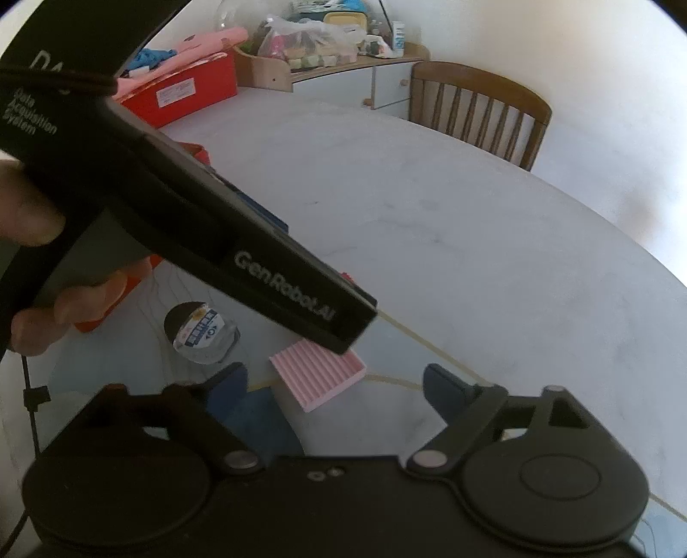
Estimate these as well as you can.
**Question:** Tell me by how much pixel (425, 104) is farther from the camera than the large red box located at (189, 90). Report lengths in cm.
**Answer:** 40.8 cm

**Question:** Report the depth value at pixel (469, 339). Report lengths in cm.
**Answer:** 19.5 cm

**Question:** Estimate the distance between the camera and pixel (133, 157). Report lengths in cm.
**Answer:** 5.8 cm

**Question:** At what distance from the camera does pixel (248, 409) appear in cm?
**Answer:** 16.7 cm

**Question:** Estimate depth: pixel (351, 329). Report lengths in cm.
**Answer:** 9.8 cm

**Question:** From the camera, how far is pixel (551, 173) in cm?
**Answer:** 80.1 cm

**Question:** I want to know how far pixel (133, 157) is from the large red box located at (189, 90). Report lengths in cm.
**Answer:** 59.0 cm

**Question:** What's the distance from my viewpoint to pixel (177, 348) in cm?
**Answer:** 17.9 cm

